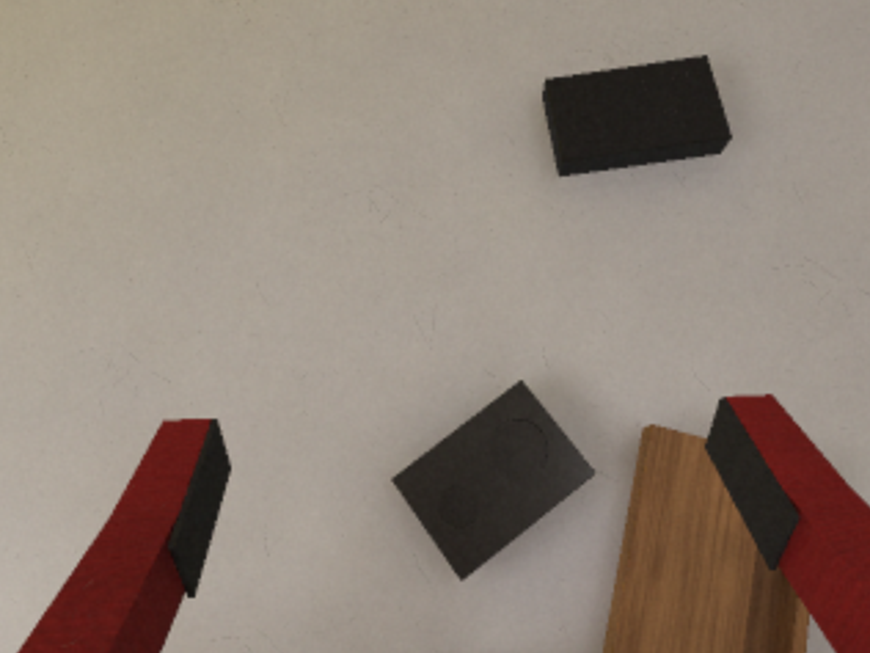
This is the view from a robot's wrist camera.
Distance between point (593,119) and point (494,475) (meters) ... 0.215 metres
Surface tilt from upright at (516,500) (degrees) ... 90°
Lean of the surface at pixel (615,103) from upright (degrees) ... 90°
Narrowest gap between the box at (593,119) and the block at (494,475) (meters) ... 0.132 metres
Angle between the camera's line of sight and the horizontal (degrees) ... 75°
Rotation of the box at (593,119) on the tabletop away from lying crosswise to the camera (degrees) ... 7°
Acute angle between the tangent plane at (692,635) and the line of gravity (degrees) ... 90°
